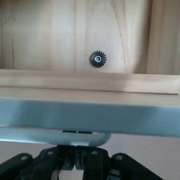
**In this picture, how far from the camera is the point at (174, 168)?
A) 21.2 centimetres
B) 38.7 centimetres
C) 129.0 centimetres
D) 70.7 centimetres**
B

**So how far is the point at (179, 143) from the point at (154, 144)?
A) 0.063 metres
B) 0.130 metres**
A

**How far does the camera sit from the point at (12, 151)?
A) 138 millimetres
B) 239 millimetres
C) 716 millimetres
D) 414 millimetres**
D

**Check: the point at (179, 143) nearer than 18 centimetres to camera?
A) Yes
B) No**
B

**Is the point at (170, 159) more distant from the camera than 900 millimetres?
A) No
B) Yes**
A

